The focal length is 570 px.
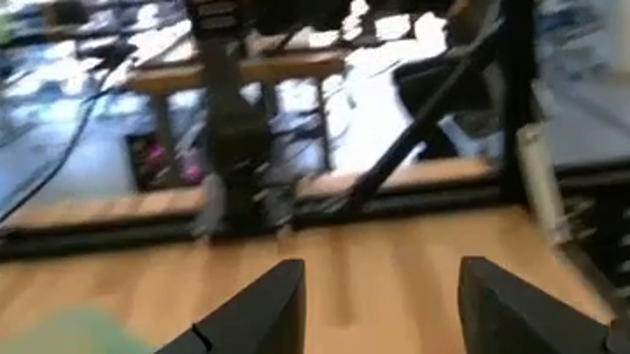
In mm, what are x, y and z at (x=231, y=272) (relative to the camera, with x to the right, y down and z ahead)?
(-97, 112, 669)

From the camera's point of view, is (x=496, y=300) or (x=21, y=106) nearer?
(x=496, y=300)

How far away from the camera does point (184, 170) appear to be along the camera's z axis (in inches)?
84.92

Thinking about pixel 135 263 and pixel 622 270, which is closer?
pixel 135 263

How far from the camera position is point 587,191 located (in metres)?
0.74

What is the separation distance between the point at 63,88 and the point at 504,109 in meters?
4.26

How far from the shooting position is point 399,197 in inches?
30.37

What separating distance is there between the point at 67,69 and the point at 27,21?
1.343ft

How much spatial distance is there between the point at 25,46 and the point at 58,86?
1.175 ft

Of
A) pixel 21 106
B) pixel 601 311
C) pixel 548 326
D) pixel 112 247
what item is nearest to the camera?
pixel 548 326

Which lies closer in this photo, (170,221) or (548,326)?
(548,326)

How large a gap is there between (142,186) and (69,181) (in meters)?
0.95

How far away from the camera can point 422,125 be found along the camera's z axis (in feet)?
2.35

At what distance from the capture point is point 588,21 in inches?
169.56

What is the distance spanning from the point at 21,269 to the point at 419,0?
0.61m

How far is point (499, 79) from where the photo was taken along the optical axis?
69.5cm

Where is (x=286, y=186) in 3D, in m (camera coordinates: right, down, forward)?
(-0.039, 0.013, 0.781)

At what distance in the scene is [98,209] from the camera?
2.857ft

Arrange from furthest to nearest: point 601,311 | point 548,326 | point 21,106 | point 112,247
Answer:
point 21,106, point 112,247, point 601,311, point 548,326

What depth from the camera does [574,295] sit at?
548mm

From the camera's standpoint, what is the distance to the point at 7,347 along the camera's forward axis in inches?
18.68

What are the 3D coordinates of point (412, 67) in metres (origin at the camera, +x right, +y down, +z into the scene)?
(0.453, -0.507, 2.630)

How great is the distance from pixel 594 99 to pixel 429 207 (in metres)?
3.66
